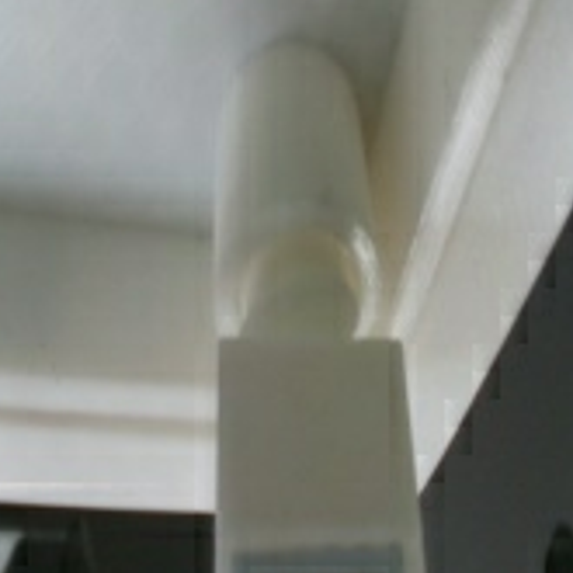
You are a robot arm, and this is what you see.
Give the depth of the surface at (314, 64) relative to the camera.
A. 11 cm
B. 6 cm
A.
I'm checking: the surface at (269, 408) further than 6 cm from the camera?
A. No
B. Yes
B.
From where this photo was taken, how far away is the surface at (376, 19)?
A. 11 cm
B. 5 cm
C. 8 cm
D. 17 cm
A.
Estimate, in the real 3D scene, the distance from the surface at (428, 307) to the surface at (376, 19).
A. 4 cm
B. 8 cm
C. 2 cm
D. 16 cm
A.
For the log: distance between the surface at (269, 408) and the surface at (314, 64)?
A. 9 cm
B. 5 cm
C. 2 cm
B.
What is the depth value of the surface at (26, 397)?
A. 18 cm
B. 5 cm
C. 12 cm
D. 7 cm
C.
